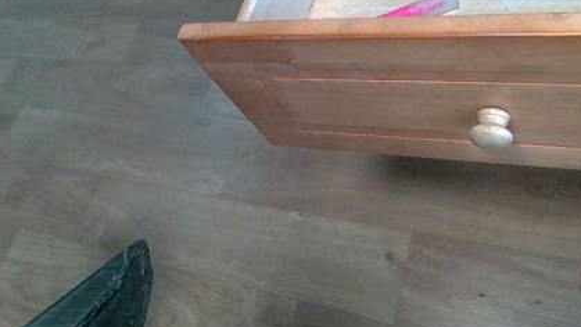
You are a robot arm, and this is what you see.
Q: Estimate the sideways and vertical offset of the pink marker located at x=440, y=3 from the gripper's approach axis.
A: To line the gripper up with the pink marker located at x=440, y=3 in its own frame, it should move 7.8 cm to the right and 5.2 cm down.
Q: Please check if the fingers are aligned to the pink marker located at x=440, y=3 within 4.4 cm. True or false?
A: false
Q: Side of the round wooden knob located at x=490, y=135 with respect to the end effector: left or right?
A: Should be right.
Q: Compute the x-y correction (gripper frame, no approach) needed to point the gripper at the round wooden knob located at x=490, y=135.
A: It's 8.6 cm to the right and 8.9 cm down.
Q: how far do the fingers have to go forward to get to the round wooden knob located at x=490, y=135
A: About 19.5 cm, forward only.
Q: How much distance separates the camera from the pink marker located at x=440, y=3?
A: Estimated at 40.8 cm.
